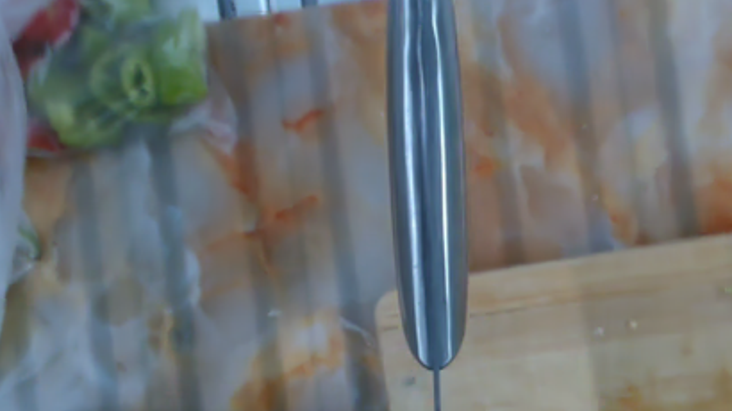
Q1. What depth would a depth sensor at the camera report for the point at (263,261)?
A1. Around 0.391 metres

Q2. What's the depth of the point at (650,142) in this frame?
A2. Around 0.363 metres

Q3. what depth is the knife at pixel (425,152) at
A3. Around 0.164 metres

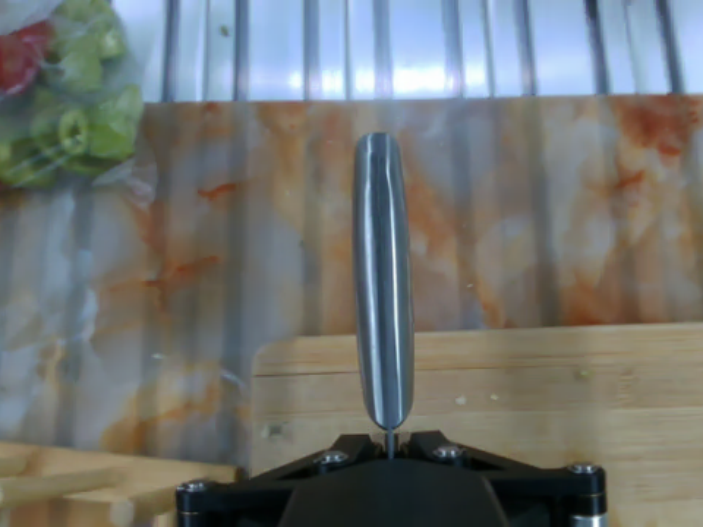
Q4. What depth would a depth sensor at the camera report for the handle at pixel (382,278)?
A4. Around 0.161 metres

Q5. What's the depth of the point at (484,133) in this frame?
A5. Around 0.359 metres

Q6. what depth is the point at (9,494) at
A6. Around 0.228 metres

